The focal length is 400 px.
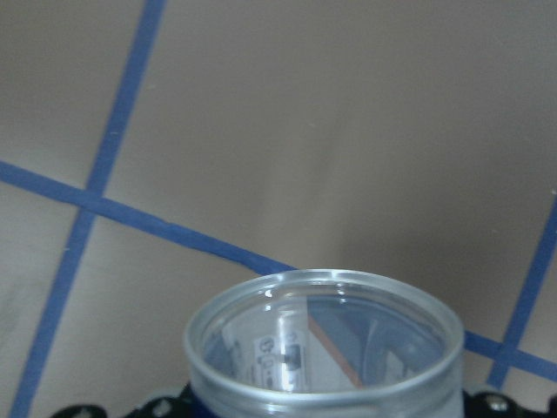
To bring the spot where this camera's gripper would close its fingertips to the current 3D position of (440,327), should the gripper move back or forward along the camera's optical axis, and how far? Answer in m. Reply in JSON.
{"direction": "forward", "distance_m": 0.035}

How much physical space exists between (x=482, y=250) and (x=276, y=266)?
112mm

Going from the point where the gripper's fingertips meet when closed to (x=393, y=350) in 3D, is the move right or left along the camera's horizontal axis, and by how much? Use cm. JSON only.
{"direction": "right", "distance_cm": 3.6}

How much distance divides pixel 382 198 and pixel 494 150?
6.6cm

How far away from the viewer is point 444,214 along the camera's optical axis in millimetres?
218

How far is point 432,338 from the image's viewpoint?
179 mm

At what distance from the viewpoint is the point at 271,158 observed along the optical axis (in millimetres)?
212

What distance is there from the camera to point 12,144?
20.7 centimetres

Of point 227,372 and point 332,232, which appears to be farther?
point 332,232

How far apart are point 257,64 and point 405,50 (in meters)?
0.078

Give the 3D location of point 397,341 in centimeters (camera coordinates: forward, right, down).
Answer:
(17.1, 5.0, 5.6)

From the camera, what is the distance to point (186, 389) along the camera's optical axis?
0.114m

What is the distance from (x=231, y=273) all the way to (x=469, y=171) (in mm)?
138

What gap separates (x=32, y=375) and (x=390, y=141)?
22.8cm

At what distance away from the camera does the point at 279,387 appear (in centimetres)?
15.7

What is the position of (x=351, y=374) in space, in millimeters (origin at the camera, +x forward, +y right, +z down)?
(165, 29, 67)

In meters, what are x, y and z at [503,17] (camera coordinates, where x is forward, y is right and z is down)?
(0.213, 0.118, -0.102)

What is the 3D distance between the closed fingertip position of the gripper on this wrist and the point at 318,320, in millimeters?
16

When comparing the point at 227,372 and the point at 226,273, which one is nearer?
the point at 227,372

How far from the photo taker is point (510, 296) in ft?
0.726

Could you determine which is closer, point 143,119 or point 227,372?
point 227,372

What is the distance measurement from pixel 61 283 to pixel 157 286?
0.050m

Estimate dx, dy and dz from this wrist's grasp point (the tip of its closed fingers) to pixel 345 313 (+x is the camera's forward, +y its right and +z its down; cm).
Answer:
(1.4, 1.6, -1.3)

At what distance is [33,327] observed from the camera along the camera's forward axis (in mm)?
213

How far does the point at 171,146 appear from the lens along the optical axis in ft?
0.689
